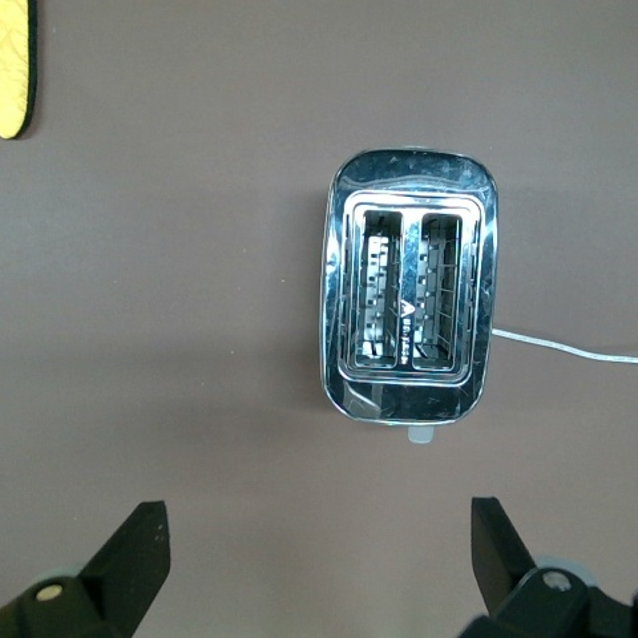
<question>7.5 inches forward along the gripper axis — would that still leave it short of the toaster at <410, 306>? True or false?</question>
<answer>True.</answer>
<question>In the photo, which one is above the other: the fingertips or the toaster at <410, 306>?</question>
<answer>The toaster at <410, 306>.</answer>
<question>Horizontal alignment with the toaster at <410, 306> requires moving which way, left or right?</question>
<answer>Right.</answer>
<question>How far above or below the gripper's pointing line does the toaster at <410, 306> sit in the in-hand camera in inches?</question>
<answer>Up 1.5 inches.</answer>
